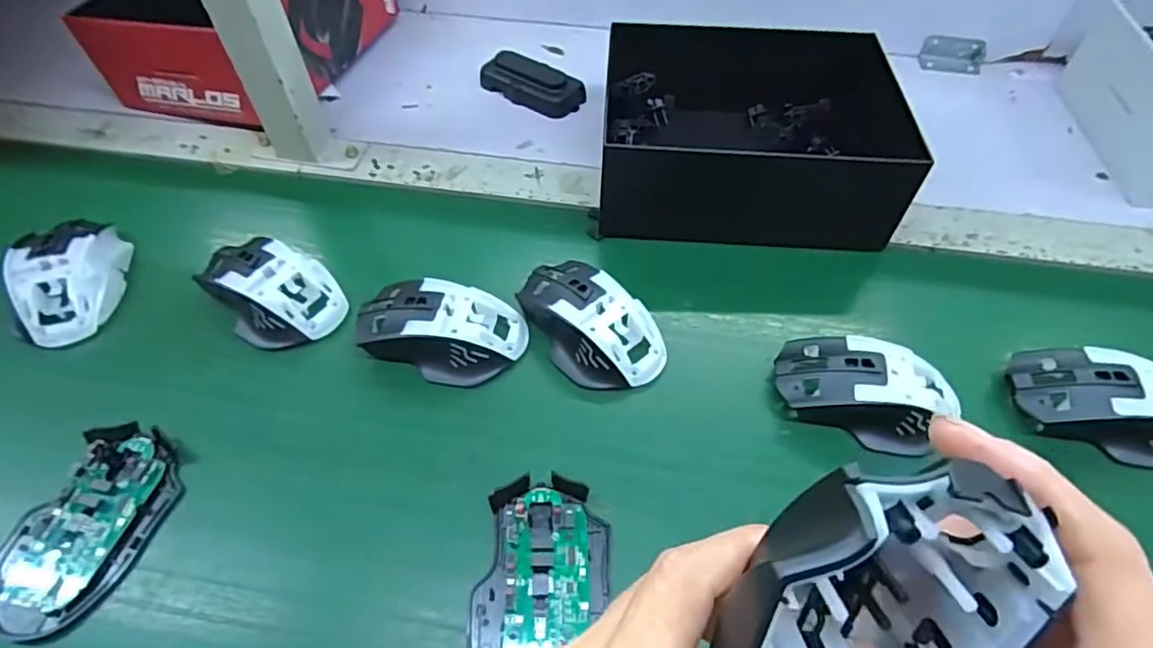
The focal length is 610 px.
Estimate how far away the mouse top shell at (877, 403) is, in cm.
39.0
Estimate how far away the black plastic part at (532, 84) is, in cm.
60.7
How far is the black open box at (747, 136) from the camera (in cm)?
52.1
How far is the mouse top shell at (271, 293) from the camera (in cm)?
44.2
